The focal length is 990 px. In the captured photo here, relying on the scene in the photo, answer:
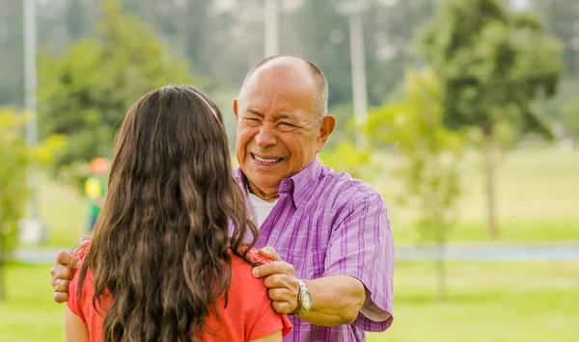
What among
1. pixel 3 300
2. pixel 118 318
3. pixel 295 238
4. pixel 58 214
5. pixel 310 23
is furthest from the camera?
pixel 310 23

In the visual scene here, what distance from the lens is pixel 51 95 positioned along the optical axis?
91.8ft

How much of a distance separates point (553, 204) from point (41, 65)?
20.4m

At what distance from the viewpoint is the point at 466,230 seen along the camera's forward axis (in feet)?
96.4

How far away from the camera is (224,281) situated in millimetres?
2350

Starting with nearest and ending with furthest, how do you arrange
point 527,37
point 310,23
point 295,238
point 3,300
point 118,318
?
point 118,318, point 295,238, point 3,300, point 527,37, point 310,23

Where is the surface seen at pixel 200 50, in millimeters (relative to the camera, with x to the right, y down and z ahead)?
(-5511, -7447, 61031)

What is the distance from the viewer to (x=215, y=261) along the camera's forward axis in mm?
2369

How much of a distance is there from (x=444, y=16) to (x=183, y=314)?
25.9m

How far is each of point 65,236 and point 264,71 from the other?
28.3 metres

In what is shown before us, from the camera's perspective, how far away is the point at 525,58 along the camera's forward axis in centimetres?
2603

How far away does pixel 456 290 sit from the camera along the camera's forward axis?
1639 cm

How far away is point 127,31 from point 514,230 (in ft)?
43.6

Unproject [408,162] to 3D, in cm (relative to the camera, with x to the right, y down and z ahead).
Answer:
(194, -14, 1609)

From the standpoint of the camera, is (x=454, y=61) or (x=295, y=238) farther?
(x=454, y=61)

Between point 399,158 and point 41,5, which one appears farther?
point 41,5

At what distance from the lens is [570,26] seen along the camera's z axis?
202 ft

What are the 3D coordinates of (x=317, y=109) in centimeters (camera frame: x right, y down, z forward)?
(10, -21, 337)

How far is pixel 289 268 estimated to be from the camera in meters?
2.51

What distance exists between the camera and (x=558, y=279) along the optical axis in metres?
17.2

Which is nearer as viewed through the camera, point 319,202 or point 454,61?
point 319,202

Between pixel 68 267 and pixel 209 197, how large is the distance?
0.45 meters

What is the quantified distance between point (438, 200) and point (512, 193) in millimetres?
29793
